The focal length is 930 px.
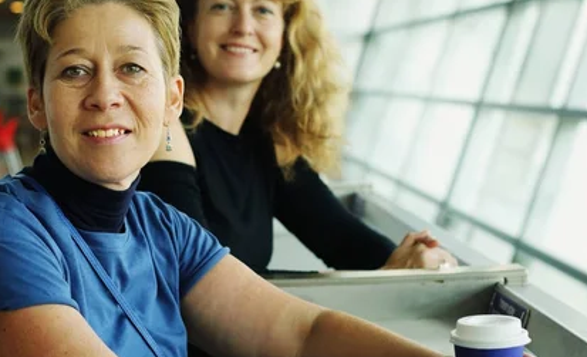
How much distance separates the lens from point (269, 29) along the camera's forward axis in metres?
2.32

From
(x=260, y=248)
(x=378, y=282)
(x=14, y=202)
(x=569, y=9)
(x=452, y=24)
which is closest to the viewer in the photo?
(x=14, y=202)

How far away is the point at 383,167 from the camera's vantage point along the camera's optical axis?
8.27 meters

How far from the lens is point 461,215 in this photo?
19.7ft

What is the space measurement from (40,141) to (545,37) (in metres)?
4.53

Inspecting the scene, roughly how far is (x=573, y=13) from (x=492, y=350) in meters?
4.38

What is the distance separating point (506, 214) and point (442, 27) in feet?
8.01

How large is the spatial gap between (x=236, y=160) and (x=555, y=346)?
1022 mm

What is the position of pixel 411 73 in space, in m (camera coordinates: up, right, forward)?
(0.93, 1.05, 8.25)

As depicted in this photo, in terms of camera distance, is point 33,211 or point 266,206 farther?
point 266,206

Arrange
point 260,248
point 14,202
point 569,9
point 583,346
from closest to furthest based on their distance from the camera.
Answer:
point 14,202, point 583,346, point 260,248, point 569,9

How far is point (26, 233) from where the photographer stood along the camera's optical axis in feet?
3.84

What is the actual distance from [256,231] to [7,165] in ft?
36.9

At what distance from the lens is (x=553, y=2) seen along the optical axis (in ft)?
17.5

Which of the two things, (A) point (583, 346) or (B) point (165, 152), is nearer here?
(A) point (583, 346)

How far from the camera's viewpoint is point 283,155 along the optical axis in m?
2.45

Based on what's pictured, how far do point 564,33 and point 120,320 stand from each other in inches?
174

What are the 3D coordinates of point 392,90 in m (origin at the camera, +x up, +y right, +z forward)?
(0.82, 0.93, 8.70)

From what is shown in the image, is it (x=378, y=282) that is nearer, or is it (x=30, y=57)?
(x=30, y=57)

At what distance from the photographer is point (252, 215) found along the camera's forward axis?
2264 millimetres

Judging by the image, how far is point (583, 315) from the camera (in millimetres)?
1599

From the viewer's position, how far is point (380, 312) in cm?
186

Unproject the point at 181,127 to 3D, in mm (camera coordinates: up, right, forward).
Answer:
(116, -254, 2100)
